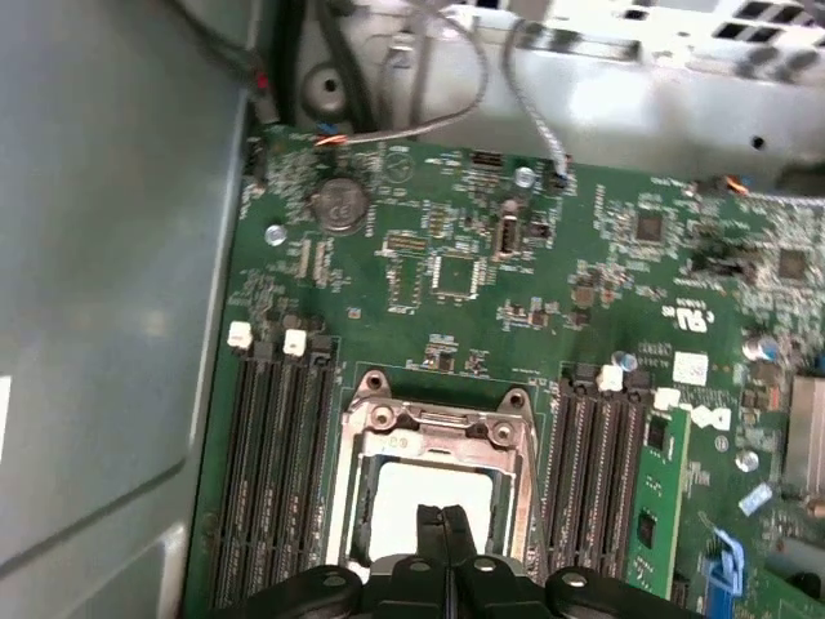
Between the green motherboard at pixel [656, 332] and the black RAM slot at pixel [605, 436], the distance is 0.05 m.
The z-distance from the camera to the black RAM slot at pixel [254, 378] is 0.20 m.
